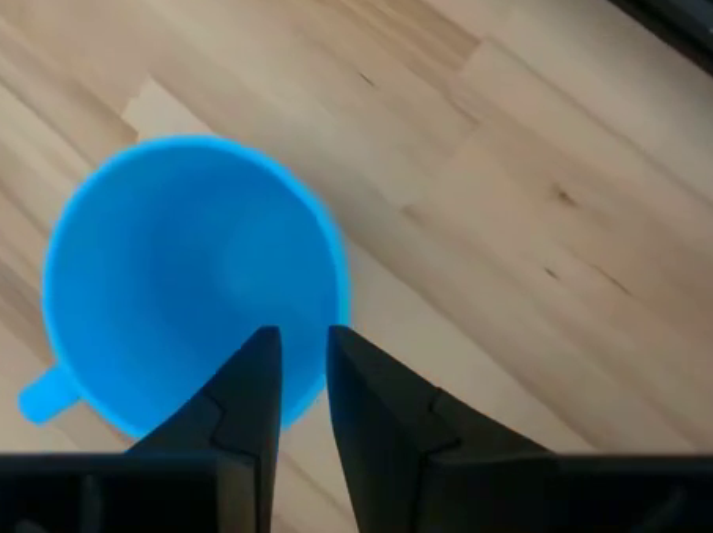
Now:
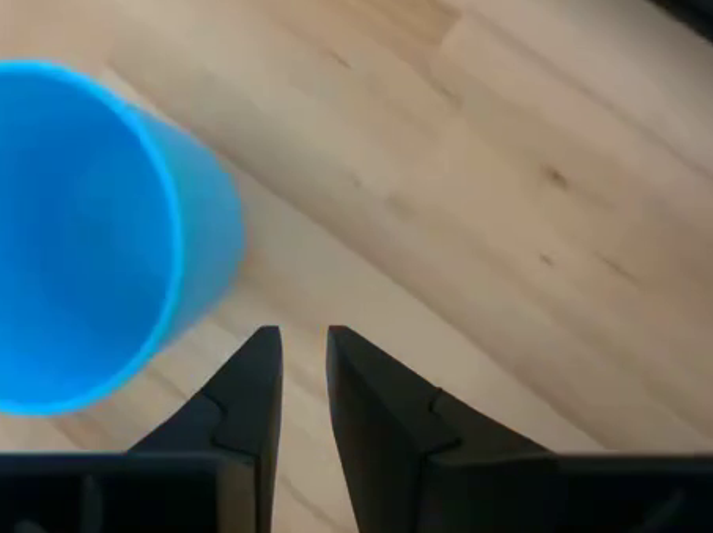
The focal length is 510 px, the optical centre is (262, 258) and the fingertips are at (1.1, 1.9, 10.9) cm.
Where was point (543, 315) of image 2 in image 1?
[548, 325]
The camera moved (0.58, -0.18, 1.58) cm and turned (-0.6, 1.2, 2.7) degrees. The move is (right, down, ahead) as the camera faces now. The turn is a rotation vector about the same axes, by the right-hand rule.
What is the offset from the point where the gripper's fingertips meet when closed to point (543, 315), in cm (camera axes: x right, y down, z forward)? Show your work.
Same point in image 1: (548, 325)
Lens distortion: small
Corrected for the turn = (548, 325) rotated by (0.6, -1.2, -2.7) degrees = (536, 306)
Shift in y = 306 − 315 = -9 px, too small to triangulate
Depth by eye ≈ 19.0 cm
Right of the camera ≈ 10.6 cm
Down from the camera ≈ 2.2 cm
Offset = (right, down, depth) − fingertips = (10.6, 2.2, 19.0) − (1.1, 1.9, 10.9) = (9.5, 0.3, 8.1) cm
Is that point where the fingertips would close? no
